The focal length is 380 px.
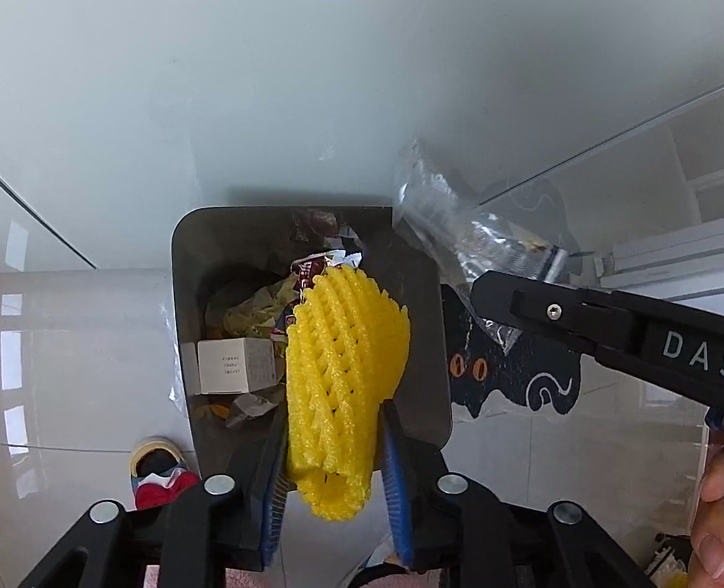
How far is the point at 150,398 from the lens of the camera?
0.521 m

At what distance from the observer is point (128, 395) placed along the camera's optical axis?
0.506 metres

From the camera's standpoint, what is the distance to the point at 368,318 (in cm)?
12.5

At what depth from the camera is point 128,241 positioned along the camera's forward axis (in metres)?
0.358

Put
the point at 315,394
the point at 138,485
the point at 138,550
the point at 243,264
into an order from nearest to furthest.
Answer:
the point at 138,550 < the point at 315,394 < the point at 243,264 < the point at 138,485

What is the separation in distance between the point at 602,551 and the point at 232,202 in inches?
12.25

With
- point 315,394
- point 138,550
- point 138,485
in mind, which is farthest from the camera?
point 138,485

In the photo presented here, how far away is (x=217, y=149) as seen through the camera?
20.8 centimetres

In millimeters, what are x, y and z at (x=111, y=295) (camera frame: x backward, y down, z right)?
(-515, -2, -394)

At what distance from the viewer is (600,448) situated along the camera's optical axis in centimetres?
94.3

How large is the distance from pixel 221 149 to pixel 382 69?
11.0 centimetres

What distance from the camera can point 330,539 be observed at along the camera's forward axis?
1.960 feet

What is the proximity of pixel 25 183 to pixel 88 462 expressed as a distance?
49.1 centimetres

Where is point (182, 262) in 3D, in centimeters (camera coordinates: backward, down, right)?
(-24.1, -2.3, -12.1)

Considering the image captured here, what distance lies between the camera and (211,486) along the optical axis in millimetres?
72

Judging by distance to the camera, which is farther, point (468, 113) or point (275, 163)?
point (275, 163)

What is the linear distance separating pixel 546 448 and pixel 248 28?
1.007 m

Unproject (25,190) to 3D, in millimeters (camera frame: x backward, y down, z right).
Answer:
(-196, -83, -247)

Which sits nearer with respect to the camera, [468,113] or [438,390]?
[468,113]

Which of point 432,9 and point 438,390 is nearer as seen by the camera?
point 432,9

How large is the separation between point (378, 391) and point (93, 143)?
0.208 m

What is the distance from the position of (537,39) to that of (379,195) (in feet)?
0.622

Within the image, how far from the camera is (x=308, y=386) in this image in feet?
0.332
